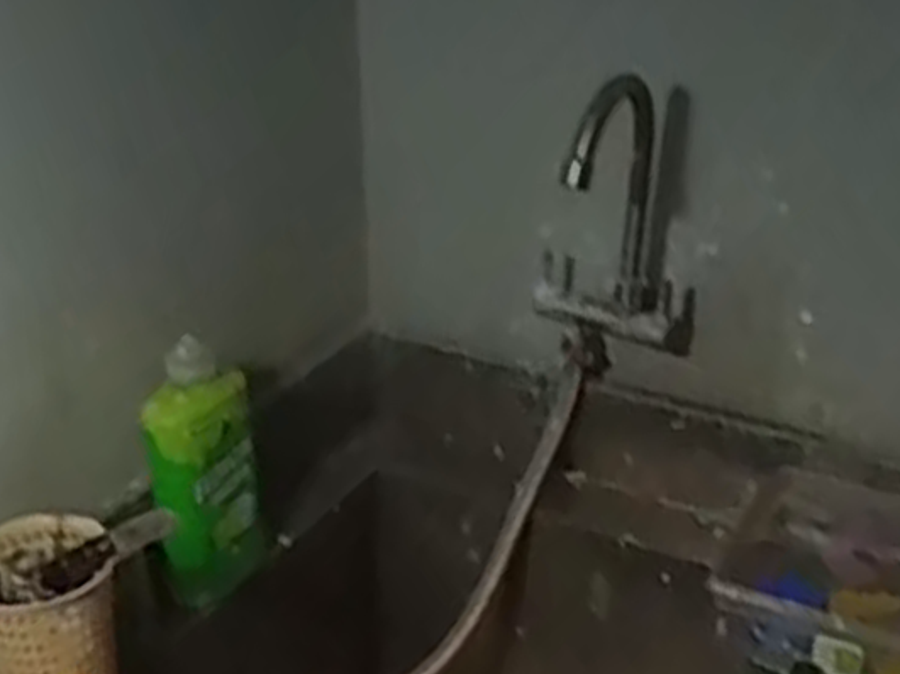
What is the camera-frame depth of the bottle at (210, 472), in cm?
102.5
